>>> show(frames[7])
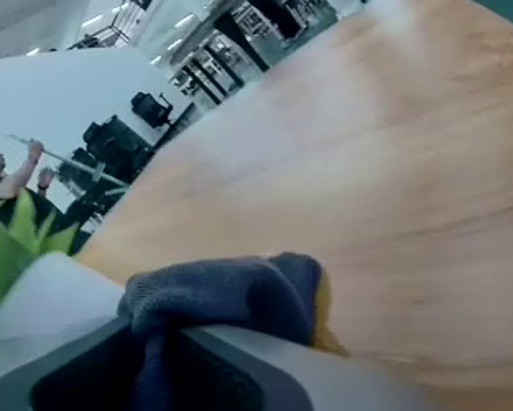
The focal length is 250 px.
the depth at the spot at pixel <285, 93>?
~0.45 m
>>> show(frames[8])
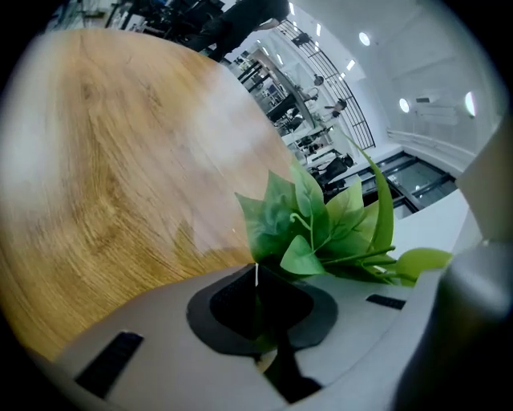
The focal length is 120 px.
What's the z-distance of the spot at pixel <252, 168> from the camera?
~0.25 m
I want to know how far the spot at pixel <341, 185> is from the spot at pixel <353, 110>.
~3.42 m
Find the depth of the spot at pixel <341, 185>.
~4.23 m
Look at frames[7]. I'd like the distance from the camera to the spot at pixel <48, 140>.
~2.61 m
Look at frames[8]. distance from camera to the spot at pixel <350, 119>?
~3.73 m
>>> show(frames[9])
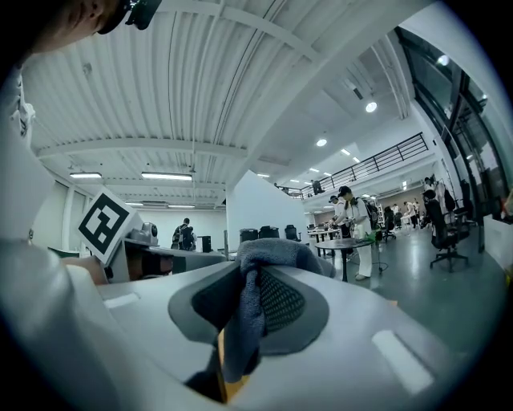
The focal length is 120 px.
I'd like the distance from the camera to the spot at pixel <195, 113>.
~1.39 m
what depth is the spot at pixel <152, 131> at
~1.48 m
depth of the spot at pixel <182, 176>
~2.52 m
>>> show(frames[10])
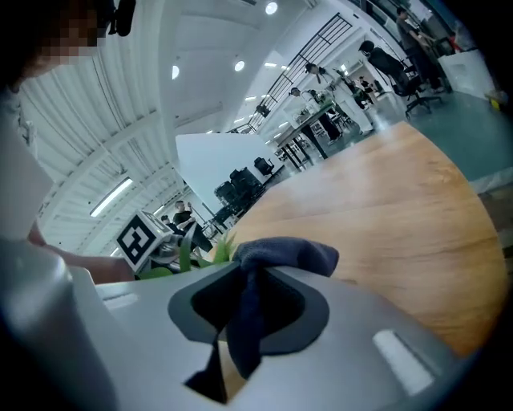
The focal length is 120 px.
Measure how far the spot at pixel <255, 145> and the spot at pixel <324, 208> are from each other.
~5.49 m
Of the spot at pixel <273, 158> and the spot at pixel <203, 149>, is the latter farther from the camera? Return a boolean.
false
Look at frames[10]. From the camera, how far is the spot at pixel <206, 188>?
~3.42 m
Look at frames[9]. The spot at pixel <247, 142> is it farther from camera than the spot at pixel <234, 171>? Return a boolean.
false
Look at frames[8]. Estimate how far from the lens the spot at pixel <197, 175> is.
~0.13 m
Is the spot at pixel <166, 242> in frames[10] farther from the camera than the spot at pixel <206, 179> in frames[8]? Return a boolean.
true
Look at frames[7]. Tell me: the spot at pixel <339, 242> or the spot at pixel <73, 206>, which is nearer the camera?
the spot at pixel <339, 242>
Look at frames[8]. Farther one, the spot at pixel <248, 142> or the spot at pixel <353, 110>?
the spot at pixel <353, 110>
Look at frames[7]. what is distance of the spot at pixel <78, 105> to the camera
~3.15 m
